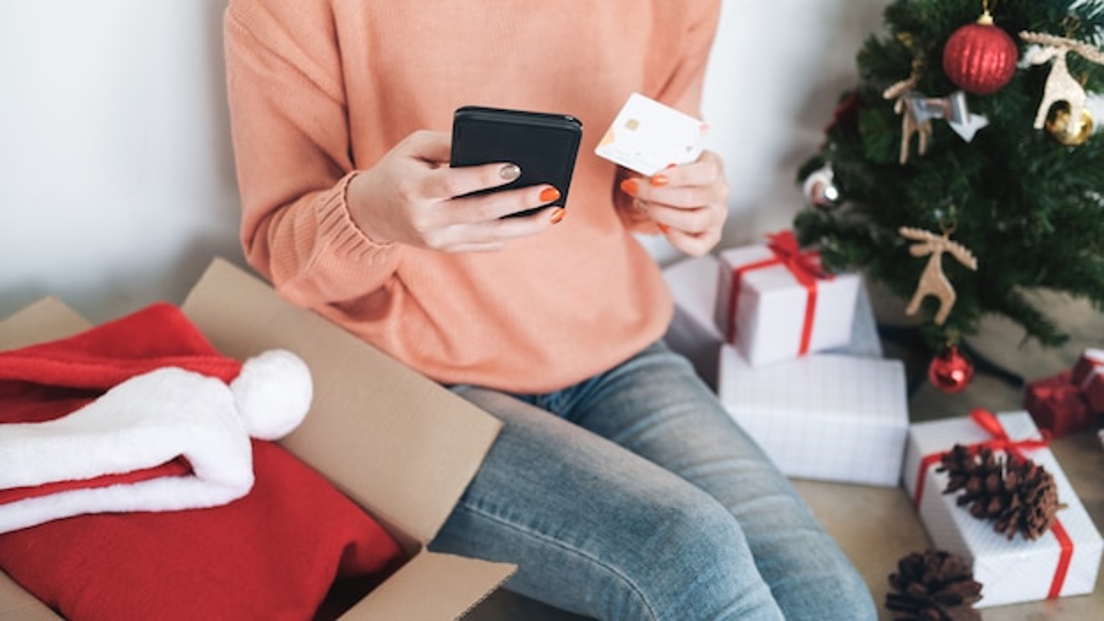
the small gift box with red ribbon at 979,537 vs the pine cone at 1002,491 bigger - The small gift box with red ribbon.
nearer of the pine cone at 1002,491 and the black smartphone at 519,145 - The black smartphone.
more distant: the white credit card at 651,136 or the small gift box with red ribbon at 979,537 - The small gift box with red ribbon.
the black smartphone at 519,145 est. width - 0.2 feet.
